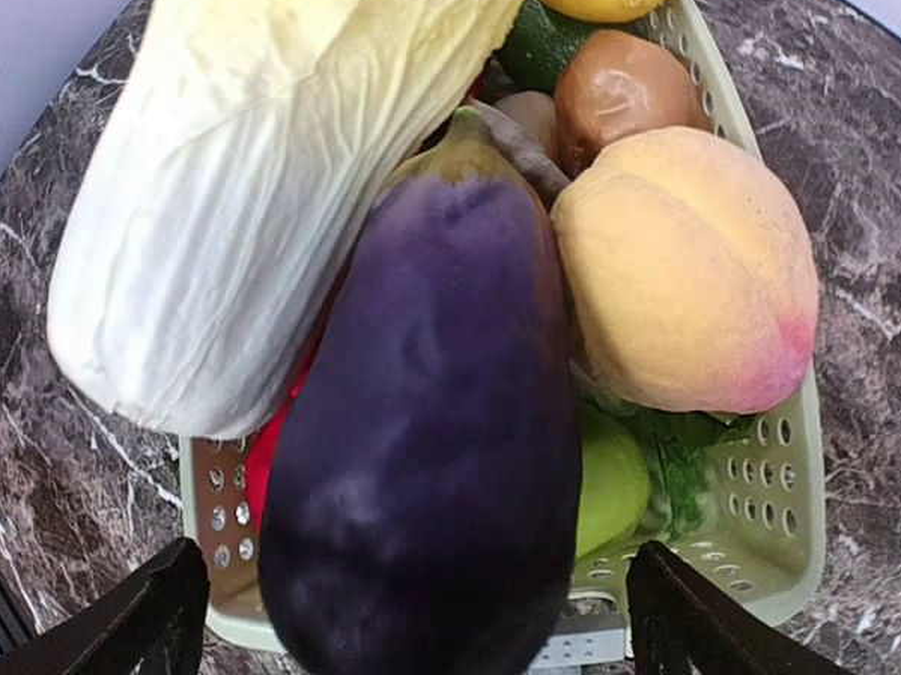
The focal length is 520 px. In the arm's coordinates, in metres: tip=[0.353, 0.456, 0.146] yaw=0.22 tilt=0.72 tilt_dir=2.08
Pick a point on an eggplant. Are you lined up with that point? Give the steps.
Eggplant: at (418, 532)
Where the gripper would land if lowered straight down: (418, 576)
Error right in the image ≈ 0.003 m
Error up in the image ≈ 0.012 m
Image right, in the arm's axes = (cos(yaw), sin(yaw)) = (cos(0.22), sin(0.22)) = (0.976, 0.218)
Image up, in the arm's axes = (-sin(yaw), cos(yaw)) = (-0.218, 0.976)
Move = error right × image right + error up × image up = 0.003 × (0.976, 0.218) + 0.012 × (-0.218, 0.976) = (0.000, 0.012) m
Goal = tip + move = (0.353, 0.456) + (0.000, 0.012) = (0.353, 0.468) m
Length of the move = √(0.000² + 0.012²) = 0.012 m
Lined up (within 0.02 m)? 0.012 < 0.02, so yes
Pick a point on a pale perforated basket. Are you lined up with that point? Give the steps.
Pale perforated basket: at (758, 547)
Where the gripper would land if lowered straight down: (418, 576)
Error right in the image ≈ 0.103 m
Error up in the image ≈ -0.018 m (measured parallel to the ground, though from here the point appears above the landing spot)
Image right, in the arm's axes = (cos(yaw), sin(yaw)) = (cos(0.22), sin(0.22)) = (0.976, 0.218)
Image up, in the arm's axes = (-sin(yaw), cos(yaw)) = (-0.218, 0.976)
Move = error right × image right + error up × image up = 0.103 × (0.976, 0.218) + (-0.018) × (-0.218, 0.976) = (0.104, 0.005) m
Goal = tip + move = (0.353, 0.456) + (0.104, 0.005) = (0.457, 0.461) m
Length of the move = √(0.104² + 0.005²) = 0.104 m
Lined up (within 0.02 m)? 0.104 ≥ 0.02, so no
